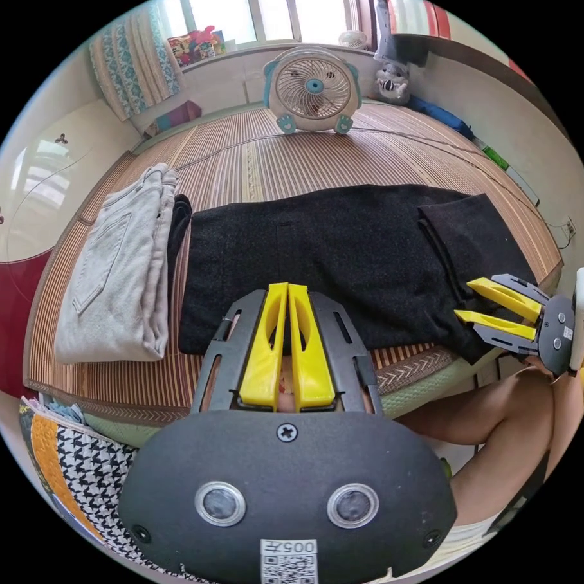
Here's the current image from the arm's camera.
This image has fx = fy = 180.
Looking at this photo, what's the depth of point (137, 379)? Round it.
The camera is 9 inches from point (137, 379).
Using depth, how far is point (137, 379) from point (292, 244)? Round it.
~15 inches
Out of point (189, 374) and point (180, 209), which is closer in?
Point (189, 374), it seems.
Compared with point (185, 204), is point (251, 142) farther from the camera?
yes
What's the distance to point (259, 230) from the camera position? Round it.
Estimated at 11 inches.
